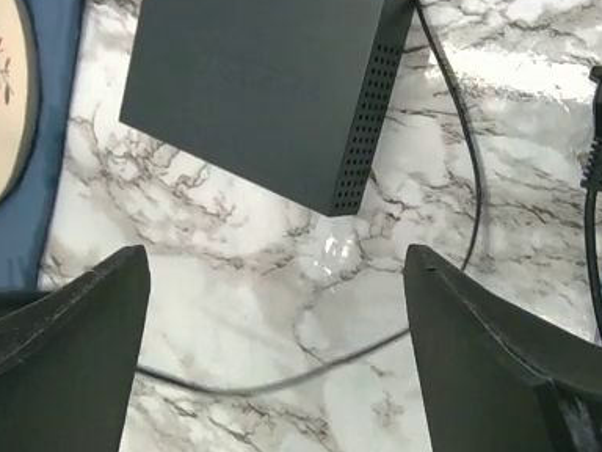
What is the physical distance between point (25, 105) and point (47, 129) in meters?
0.026

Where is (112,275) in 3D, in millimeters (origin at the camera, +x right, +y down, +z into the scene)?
(-38, 10, 123)

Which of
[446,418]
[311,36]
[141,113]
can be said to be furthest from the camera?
[141,113]

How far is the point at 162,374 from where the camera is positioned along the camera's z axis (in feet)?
1.269

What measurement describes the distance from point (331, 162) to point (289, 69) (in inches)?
1.89

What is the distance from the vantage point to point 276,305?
0.324m

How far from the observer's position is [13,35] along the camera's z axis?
0.449 metres

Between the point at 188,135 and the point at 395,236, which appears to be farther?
the point at 188,135

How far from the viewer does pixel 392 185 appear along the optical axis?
27.5 centimetres

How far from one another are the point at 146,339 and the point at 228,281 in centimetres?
8.6

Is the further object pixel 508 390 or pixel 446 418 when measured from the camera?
pixel 446 418

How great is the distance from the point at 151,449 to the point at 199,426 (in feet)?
0.175

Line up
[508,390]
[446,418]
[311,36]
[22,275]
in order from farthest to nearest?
[22,275]
[311,36]
[446,418]
[508,390]

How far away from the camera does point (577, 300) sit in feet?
0.757

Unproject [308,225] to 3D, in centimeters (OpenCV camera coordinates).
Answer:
(0.3, -0.1, 30.7)

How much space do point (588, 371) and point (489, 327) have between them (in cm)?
1.9

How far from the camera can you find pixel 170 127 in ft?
1.075

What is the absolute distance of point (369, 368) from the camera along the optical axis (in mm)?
291

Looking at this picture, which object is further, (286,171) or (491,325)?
(286,171)

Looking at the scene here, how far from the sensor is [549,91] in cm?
23.0

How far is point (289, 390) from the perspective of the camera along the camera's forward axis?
323 millimetres

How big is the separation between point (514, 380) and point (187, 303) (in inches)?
12.16

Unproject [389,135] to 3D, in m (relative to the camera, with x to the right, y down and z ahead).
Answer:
(0.040, -0.041, 0.274)
